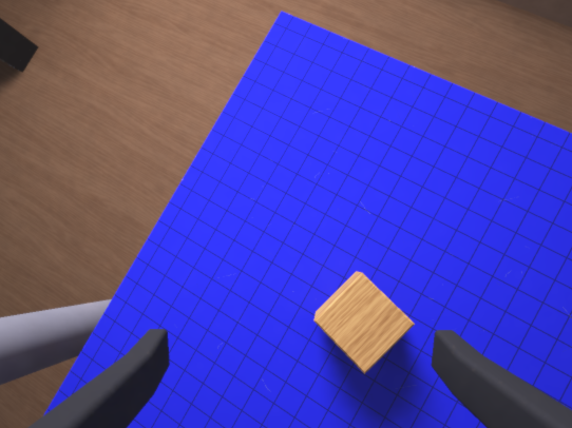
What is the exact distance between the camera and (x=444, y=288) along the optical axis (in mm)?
306

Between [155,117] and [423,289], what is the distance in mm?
1370

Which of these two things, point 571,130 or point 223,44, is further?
point 223,44

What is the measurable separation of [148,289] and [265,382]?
0.489 ft

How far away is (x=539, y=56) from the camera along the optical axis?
1.252m

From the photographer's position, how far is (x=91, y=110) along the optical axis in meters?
1.444

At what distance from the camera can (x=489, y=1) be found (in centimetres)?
130.5

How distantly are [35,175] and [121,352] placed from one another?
1.470m

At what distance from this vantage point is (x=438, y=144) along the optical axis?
326 mm

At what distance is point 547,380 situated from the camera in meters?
0.286

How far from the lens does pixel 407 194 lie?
0.322m

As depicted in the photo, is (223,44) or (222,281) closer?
(222,281)

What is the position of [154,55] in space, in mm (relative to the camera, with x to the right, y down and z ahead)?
(-570, -688, 1446)

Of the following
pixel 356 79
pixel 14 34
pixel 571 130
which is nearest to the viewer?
pixel 356 79

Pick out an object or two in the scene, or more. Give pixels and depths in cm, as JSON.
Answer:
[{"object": "cube", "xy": [362, 321], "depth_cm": 25.9}]

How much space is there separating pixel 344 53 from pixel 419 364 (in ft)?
1.018

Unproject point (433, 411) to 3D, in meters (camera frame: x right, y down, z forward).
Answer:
(0.128, 0.173, 0.292)

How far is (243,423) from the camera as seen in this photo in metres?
0.309
